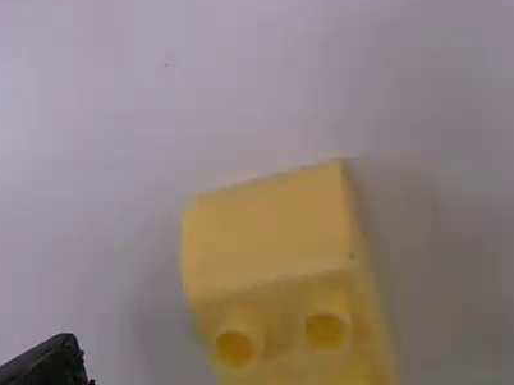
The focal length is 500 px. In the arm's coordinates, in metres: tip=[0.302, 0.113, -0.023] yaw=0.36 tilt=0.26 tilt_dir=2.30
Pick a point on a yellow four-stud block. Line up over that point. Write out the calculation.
Yellow four-stud block: pixel (274, 233)
Going straight down, the gripper lands at: (323, 359)
Offset right in the picture ≈ -0.009 m
Offset up in the picture ≈ 0.026 m
Picture right, in the arm's axes = (cos(yaw), sin(yaw)) = (cos(0.36), sin(0.36)) = (0.936, 0.352)
Picture up, in the arm's axes = (-sin(yaw), cos(yaw)) = (-0.352, 0.936)
Move = offset right × picture right + offset up × picture up = -0.009 × (0.936, 0.352) + 0.026 × (-0.352, 0.936) = (-0.018, 0.021) m
Target = tip + move = (0.302, 0.113) + (-0.018, 0.021) = (0.284, 0.134) m
Length of the move = √((-0.018)² + 0.021²) = 0.028 m
Lined up already (within 0.02 m)? 0.028 ≥ 0.02, so no
